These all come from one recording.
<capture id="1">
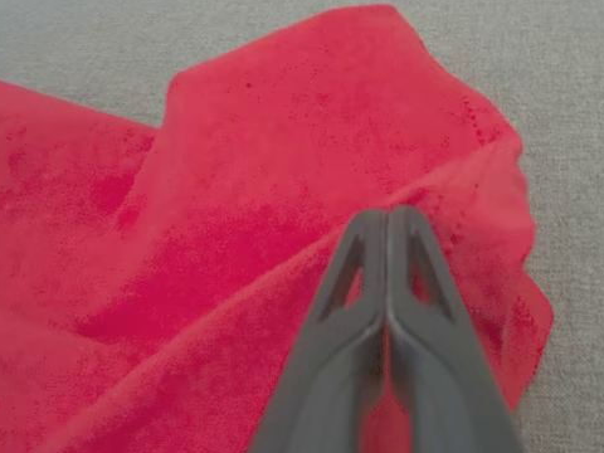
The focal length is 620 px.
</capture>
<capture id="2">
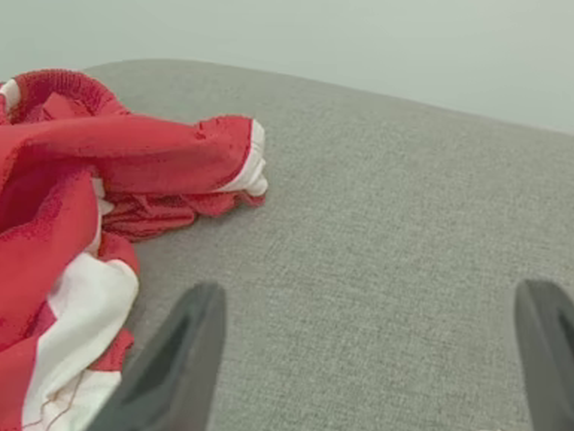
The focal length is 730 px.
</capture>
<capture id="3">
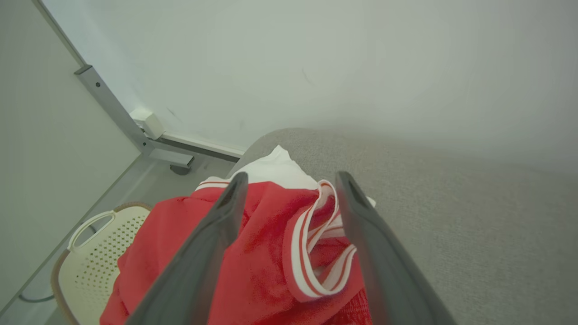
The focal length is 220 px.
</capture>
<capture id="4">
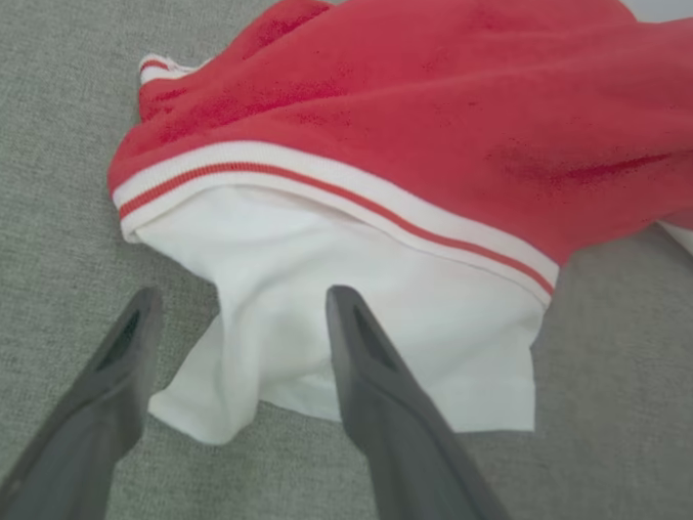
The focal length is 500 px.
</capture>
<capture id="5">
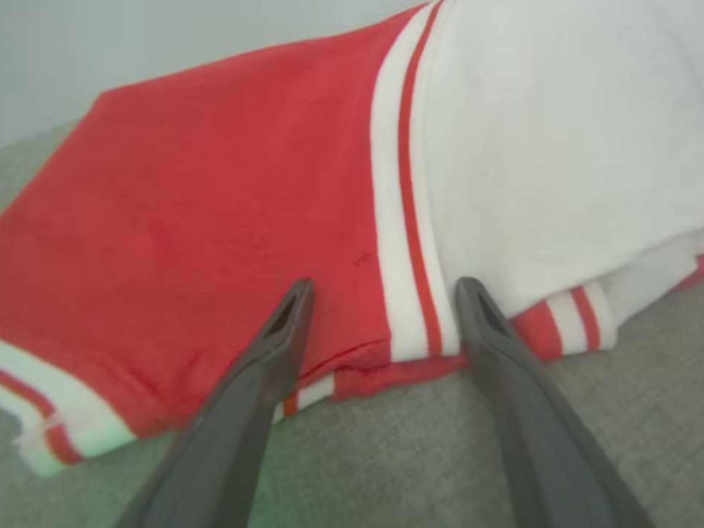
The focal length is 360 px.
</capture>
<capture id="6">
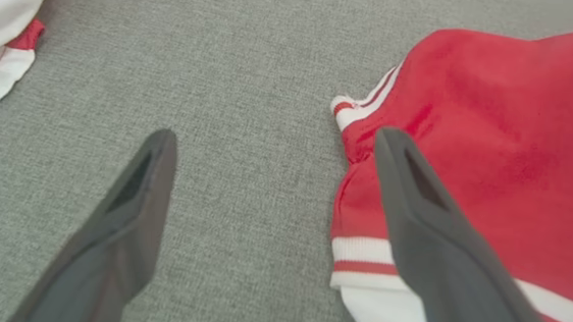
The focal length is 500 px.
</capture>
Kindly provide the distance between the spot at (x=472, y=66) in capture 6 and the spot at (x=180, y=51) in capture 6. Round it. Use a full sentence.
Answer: The spot at (x=472, y=66) in capture 6 and the spot at (x=180, y=51) in capture 6 are 5 in apart.
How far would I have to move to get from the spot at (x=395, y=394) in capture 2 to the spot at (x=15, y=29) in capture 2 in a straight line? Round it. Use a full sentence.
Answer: Measured point to point, the spot at (x=395, y=394) in capture 2 and the spot at (x=15, y=29) in capture 2 are 25 in apart.
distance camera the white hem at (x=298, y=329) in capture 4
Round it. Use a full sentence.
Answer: The range from the camera to the white hem at (x=298, y=329) in capture 4 is 6 in.
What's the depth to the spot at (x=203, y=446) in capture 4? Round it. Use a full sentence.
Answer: Seen from the camera, the spot at (x=203, y=446) in capture 4 lies at a depth of 5 in.
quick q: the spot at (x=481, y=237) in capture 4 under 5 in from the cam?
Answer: no
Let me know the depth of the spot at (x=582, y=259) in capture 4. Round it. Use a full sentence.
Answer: Along the camera's viewing axis, the spot at (x=582, y=259) in capture 4 is 9 in out.
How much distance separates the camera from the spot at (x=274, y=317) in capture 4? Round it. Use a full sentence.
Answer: The picture puts the spot at (x=274, y=317) in capture 4 at a depth of 6 in.
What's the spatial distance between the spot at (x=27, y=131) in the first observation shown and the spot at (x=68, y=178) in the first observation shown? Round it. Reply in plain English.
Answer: Straight-line distance, the spot at (x=27, y=131) in the first observation shown to the spot at (x=68, y=178) in the first observation shown: 1 in.
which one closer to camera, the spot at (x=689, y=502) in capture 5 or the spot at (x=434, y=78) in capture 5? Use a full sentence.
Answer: When the spot at (x=689, y=502) in capture 5 and the spot at (x=434, y=78) in capture 5 are compared by distance to the camera, the closer is the spot at (x=689, y=502) in capture 5.
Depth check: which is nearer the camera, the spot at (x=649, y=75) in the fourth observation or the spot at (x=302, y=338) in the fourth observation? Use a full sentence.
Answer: Comparing the spot at (x=649, y=75) in the fourth observation and the spot at (x=302, y=338) in the fourth observation, the smaller distance from the camera belongs to the spot at (x=302, y=338) in the fourth observation.
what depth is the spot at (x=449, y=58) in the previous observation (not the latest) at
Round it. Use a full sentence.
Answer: The z-distance from the camera to the spot at (x=449, y=58) in the previous observation (not the latest) is 5 in.
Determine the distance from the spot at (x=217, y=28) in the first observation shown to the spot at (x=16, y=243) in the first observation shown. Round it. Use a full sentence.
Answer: The actual distance between the spot at (x=217, y=28) in the first observation shown and the spot at (x=16, y=243) in the first observation shown is close to 6 in.
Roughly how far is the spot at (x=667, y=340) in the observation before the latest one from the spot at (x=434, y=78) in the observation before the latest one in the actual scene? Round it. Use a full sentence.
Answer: The estimated distance from the spot at (x=434, y=78) in the observation before the latest one to the spot at (x=667, y=340) in the observation before the latest one is 4 in.
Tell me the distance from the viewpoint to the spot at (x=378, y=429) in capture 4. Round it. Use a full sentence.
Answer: The depth of the spot at (x=378, y=429) in capture 4 is 3 in.
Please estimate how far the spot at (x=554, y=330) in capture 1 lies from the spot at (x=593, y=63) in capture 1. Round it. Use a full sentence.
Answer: Taking depth into account, the spot at (x=554, y=330) in capture 1 and the spot at (x=593, y=63) in capture 1 are 5 in apart.
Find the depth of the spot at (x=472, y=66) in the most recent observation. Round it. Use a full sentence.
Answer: From the look of it, the spot at (x=472, y=66) in the most recent observation is 9 in from the camera.
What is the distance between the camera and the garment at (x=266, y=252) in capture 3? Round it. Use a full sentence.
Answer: The camera is separated from the garment at (x=266, y=252) in capture 3 by 6 in.
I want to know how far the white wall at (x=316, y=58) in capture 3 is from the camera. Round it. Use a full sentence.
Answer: From where the picture was taken, the white wall at (x=316, y=58) in capture 3 is about 16 in away.
